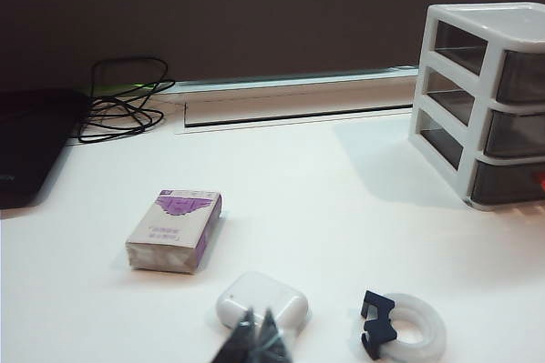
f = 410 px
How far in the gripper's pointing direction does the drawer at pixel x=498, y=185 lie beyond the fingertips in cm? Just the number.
25.8
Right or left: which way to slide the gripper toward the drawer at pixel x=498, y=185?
right
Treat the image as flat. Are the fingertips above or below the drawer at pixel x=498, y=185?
below
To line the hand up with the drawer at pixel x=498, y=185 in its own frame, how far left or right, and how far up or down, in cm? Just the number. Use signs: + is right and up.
(18.8, -12.1)
